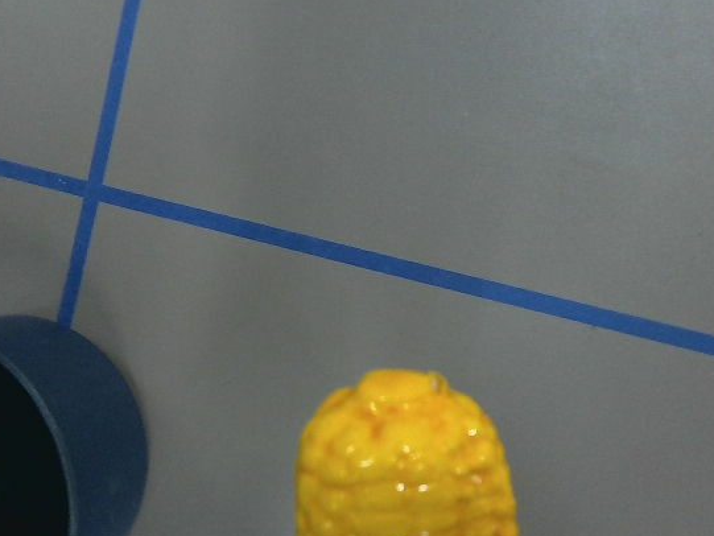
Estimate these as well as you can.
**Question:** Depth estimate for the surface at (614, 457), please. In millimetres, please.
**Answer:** 322

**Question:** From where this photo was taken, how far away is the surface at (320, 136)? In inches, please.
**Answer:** 13.5

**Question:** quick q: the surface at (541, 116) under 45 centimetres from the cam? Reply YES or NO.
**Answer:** YES

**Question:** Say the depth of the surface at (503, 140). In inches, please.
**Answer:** 12.9

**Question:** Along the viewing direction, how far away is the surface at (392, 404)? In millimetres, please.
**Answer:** 168

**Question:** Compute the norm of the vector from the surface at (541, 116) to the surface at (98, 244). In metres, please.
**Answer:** 0.264

